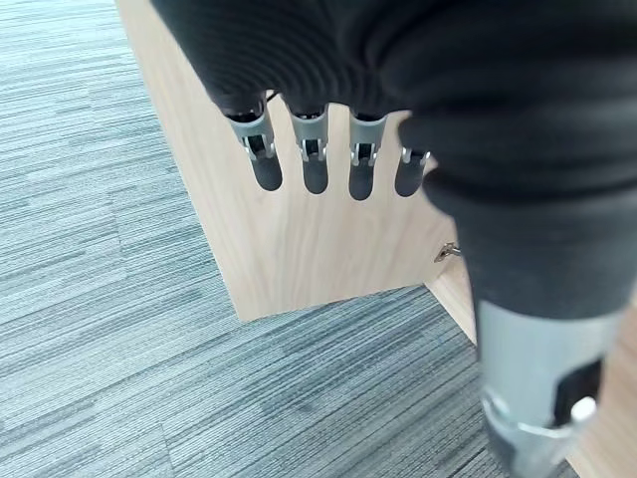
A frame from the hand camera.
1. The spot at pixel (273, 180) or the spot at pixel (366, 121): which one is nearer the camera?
The spot at pixel (366, 121).
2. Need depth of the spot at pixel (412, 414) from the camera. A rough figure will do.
47 cm.
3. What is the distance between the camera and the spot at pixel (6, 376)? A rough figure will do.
46 cm.
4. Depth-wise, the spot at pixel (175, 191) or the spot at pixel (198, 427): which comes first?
The spot at pixel (198, 427).
